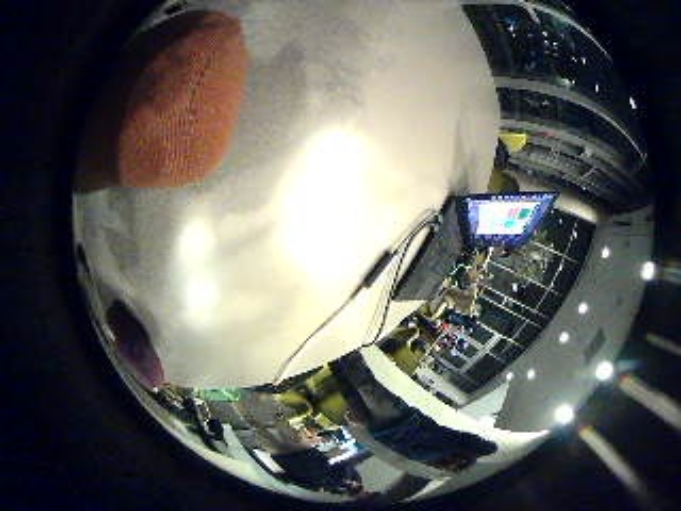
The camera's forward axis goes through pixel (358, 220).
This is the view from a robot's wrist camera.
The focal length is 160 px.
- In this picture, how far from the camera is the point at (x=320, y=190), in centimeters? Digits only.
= 13.7
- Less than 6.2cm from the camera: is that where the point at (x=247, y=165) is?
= no
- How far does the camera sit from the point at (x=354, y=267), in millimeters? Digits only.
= 199
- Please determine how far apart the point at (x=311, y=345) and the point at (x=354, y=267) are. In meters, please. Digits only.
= 0.156
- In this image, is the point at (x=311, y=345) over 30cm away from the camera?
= no
